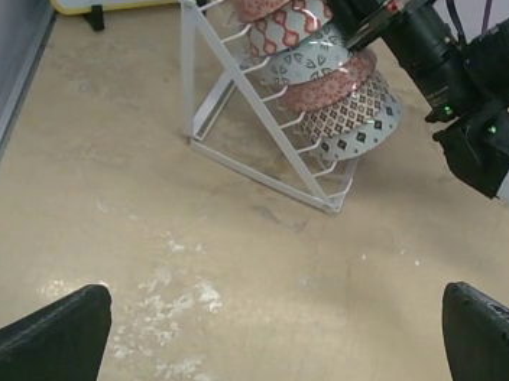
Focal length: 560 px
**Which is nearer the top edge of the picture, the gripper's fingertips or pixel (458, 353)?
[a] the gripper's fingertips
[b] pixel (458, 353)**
a

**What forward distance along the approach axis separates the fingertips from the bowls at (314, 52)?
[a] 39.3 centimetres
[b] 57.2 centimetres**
a

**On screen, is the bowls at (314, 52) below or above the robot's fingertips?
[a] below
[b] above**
b

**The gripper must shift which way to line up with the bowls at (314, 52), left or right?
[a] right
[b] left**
a

